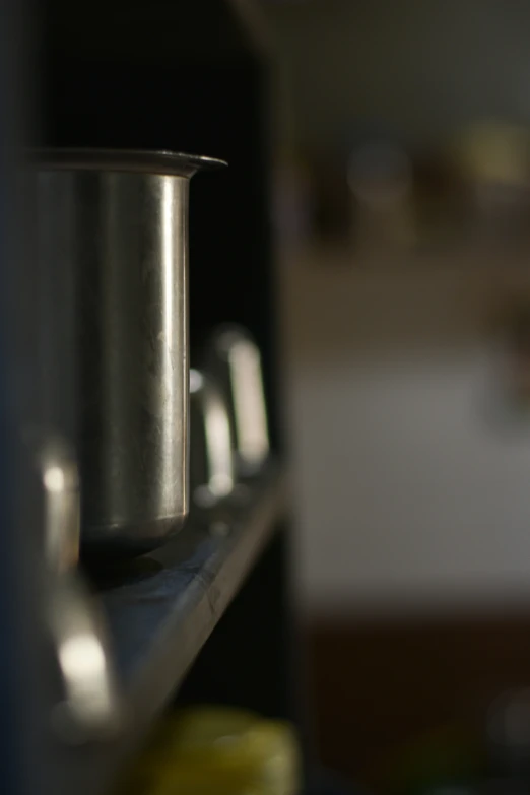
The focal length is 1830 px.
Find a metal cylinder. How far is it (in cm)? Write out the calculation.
Position in the image: (127, 333)
Edges: (115, 153), (139, 549)
Size in pixels = √((139 - 115)² + (549 - 153)²) = 397 px
True size ≈ 13.5 cm
Distance from the camera = focal length · true size / size in pixels = 1830 · 13.5 / 397 = 62.2 cm
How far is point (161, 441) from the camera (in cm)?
63.9
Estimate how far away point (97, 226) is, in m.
0.611
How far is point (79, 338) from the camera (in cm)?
60.6
